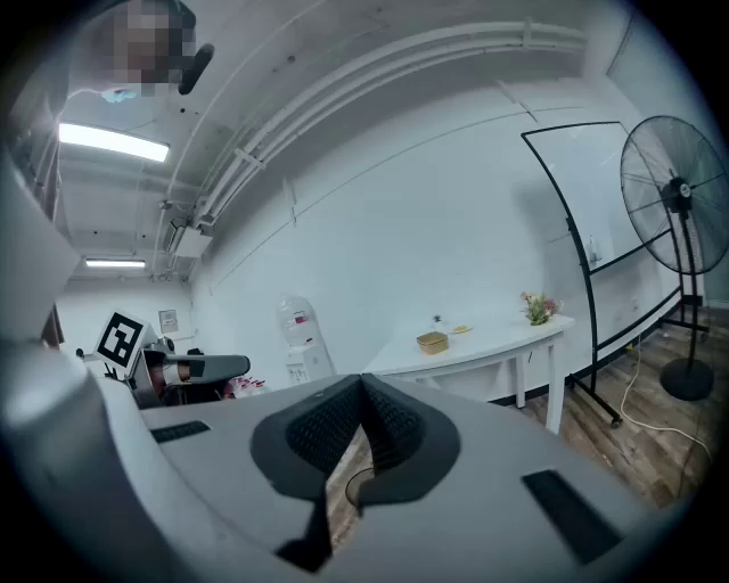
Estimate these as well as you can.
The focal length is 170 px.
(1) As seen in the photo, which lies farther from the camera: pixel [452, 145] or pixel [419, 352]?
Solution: pixel [452, 145]
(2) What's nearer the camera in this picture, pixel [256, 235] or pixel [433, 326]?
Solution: pixel [433, 326]
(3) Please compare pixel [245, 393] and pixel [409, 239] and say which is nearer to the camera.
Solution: pixel [409, 239]
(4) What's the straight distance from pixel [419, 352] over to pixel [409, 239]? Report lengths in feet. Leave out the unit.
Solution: 2.7
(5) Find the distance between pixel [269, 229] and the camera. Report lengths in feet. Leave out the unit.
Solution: 6.5
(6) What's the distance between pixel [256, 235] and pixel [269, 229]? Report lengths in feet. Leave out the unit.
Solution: 1.0
